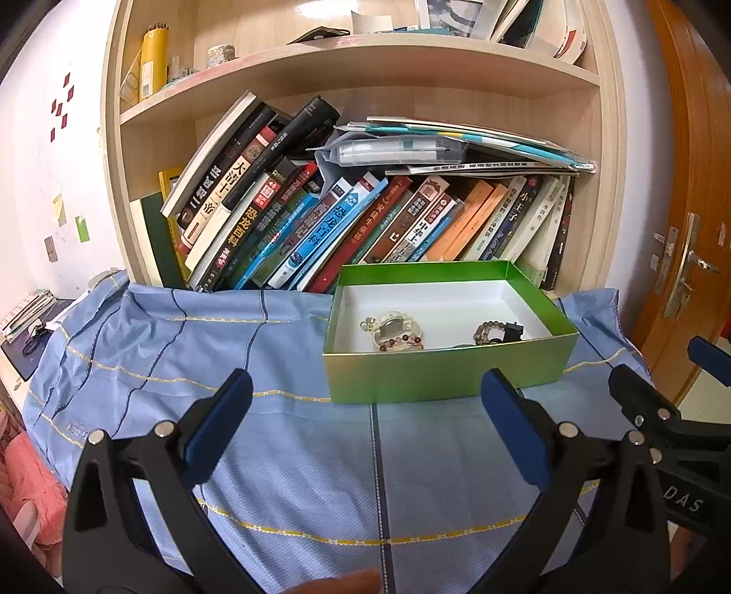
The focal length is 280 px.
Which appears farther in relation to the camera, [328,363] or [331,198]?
[331,198]

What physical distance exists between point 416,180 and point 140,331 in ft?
1.709

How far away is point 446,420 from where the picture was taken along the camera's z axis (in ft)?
0.842

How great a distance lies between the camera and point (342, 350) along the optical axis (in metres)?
0.345

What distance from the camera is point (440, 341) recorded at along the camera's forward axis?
369 millimetres

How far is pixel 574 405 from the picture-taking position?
9.30 inches

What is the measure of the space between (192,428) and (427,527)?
0.657 ft

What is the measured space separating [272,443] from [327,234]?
1.012 ft

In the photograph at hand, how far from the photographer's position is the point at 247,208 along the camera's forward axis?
344 mm

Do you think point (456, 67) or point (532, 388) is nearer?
point (532, 388)

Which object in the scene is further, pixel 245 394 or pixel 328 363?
pixel 328 363

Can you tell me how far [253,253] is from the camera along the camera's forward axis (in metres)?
0.413

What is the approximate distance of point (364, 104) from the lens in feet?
1.553

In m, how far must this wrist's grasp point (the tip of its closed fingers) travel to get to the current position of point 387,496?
0.151

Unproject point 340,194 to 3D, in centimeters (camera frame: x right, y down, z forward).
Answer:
(-3.8, -14.1, 39.7)

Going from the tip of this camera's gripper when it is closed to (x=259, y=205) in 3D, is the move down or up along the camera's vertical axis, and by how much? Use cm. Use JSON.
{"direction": "up", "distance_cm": 14.7}

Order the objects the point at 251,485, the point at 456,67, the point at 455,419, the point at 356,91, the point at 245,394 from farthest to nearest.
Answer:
1. the point at 356,91
2. the point at 456,67
3. the point at 455,419
4. the point at 251,485
5. the point at 245,394

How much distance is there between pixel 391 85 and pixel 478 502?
2.116 ft

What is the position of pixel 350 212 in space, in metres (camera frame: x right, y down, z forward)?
(-0.023, -0.115, 0.404)

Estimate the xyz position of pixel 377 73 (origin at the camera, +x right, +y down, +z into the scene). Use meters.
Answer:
(0.019, -0.362, 0.367)

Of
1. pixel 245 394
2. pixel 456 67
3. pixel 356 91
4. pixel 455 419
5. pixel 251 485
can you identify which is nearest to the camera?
pixel 245 394

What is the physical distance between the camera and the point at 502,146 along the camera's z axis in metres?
0.283

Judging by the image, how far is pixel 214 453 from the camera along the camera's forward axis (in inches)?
2.72

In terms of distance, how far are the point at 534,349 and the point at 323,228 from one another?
13.22 inches

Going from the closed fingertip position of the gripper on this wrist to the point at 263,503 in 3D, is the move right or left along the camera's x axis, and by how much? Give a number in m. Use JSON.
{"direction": "left", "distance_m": 0.087}

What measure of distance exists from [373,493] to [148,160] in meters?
0.607

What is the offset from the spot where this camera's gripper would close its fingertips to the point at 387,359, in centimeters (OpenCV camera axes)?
(1.9, 2.7, 11.8)
